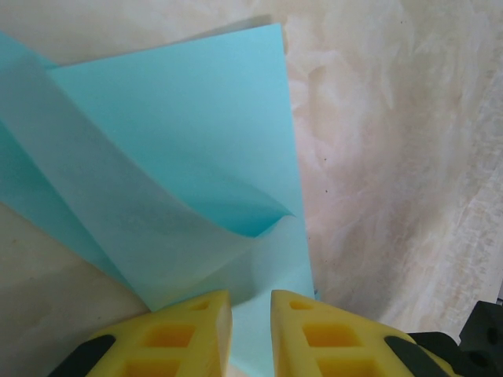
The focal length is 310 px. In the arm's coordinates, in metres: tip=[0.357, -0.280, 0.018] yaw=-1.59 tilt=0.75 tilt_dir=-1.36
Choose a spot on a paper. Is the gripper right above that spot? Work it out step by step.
Paper: at (181, 140)
Where the gripper would land: (249, 303)
Offset right in the picture: about -0.017 m
Offset up in the picture: about 0.051 m
Picture right, in the arm's axes = (cos(yaw), sin(yaw)) = (cos(-1.59), sin(-1.59)) = (-0.019, -1.000)
Picture up, in the arm's axes = (-sin(yaw), cos(yaw)) = (1.000, -0.019)
Move = offset right * picture right + offset up * picture up = -0.017 * (-0.019, -1.000) + 0.051 * (1.000, -0.019) = (0.051, 0.016) m
Goal = tip + move = (0.357, -0.280) + (0.051, 0.016) = (0.408, -0.264) m
Length of the move = sqrt(0.051^2 + 0.016^2) = 0.053 m
Lined up (within 0.02 m)? 0.053 >= 0.02, so no
